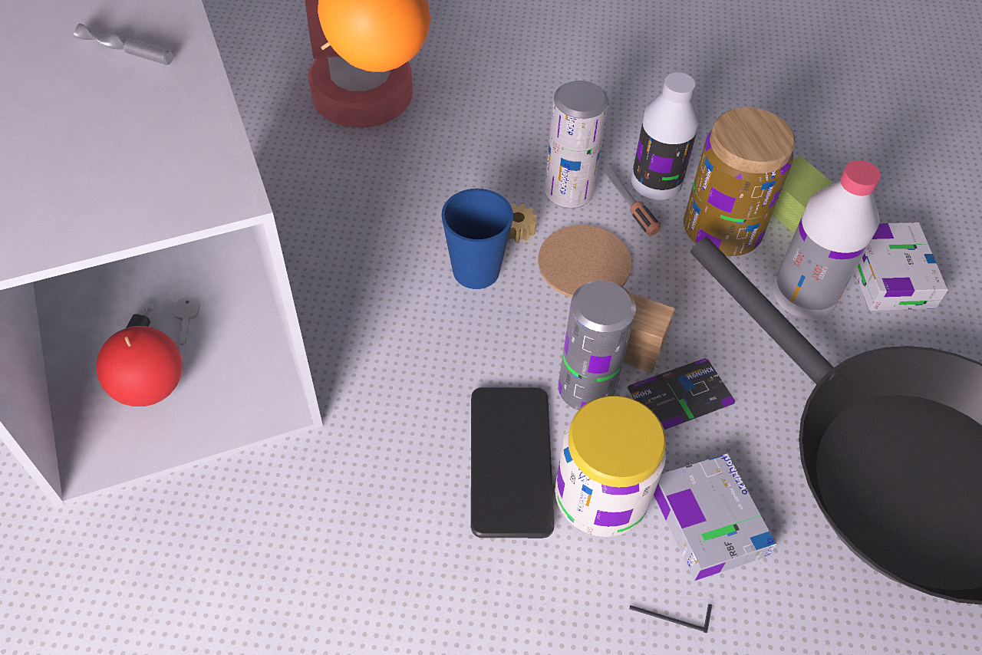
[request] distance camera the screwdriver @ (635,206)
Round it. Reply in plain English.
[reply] Estimated at 100 cm.
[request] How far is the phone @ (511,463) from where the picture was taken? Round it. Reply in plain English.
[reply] Depth: 83 cm.
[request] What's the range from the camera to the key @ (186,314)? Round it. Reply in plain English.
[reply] The depth is 91 cm.
